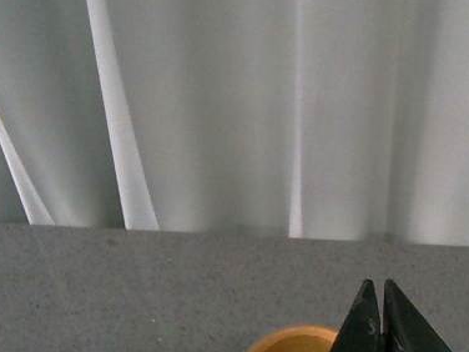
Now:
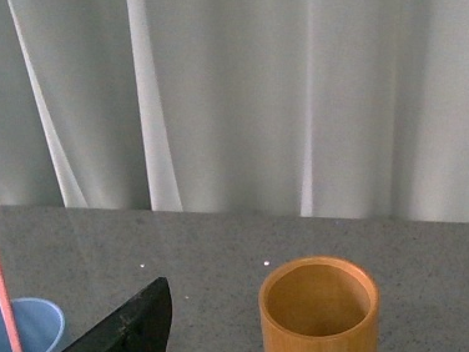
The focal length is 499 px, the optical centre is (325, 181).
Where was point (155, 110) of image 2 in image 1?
[124, 124]
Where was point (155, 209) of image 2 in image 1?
[129, 227]
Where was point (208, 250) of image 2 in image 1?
[186, 279]
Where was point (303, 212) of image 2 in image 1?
[292, 233]
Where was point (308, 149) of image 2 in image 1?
[297, 167]
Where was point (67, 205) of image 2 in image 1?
[32, 222]
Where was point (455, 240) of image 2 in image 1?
[458, 268]
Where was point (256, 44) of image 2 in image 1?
[238, 50]
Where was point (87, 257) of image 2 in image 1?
[51, 287]
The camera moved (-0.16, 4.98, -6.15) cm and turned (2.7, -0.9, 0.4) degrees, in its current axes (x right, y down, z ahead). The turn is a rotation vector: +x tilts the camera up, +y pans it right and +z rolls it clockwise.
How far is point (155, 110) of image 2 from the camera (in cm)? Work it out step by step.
Match in image 1: (124, 124)
Lens distortion: small
Corrected for the turn = (124, 124) rotated by (-2.7, 0.9, -0.4) degrees = (134, 149)
Parallax in y = 149 - 110 = 39 px
Pixels from centre = 149 - 181 = -32 px
Depth = (focal length * move down - pixels from centre * move ahead) / parallax = (499 * 4.98 - (-32) * (-6.15)) / 39 = (2485.02 - 196.8) / 39 = 2288.22 / 39 = 58.7 cm
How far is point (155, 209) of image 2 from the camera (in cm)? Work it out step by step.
Match in image 1: (129, 227)
Lens distortion: small
Corrected for the turn = (129, 227) rotated by (-2.7, 0.9, -0.4) degrees = (137, 252)
Parallax in y = 252 - 209 = 43 px
Pixels from centre = 252 - 181 = 71 px
Depth = (focal length * move down - pixels from centre * move ahead) / parallax = (499 * 4.98 - 71 * (-6.15)) / 43 = (2485.02 - (-436.65)) / 43 = 2921.67 / 43 = 67.9 cm
